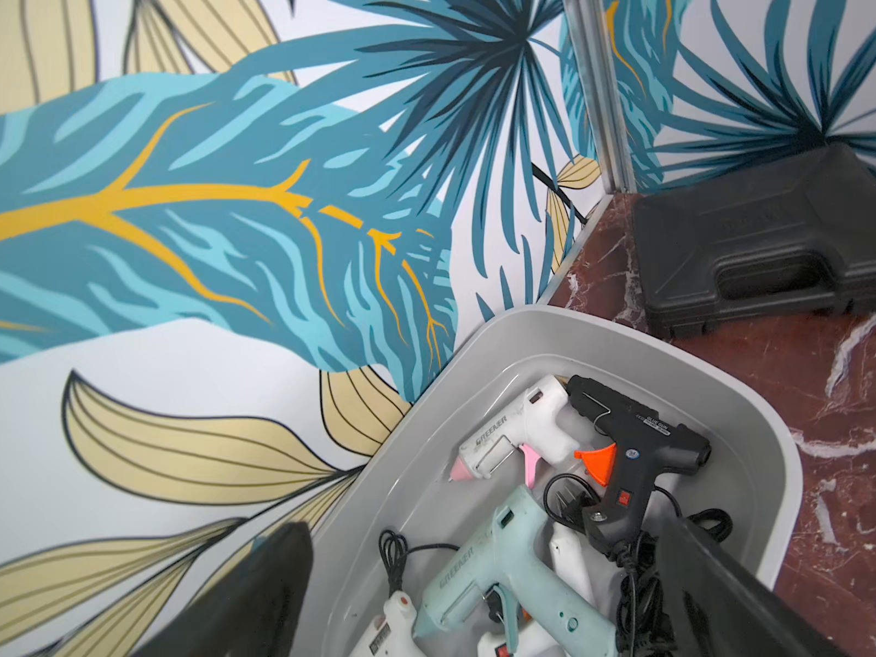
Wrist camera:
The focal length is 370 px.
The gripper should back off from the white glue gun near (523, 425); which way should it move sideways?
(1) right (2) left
2
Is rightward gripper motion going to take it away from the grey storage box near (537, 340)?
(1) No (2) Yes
1
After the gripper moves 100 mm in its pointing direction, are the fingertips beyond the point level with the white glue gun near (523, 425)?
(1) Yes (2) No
2
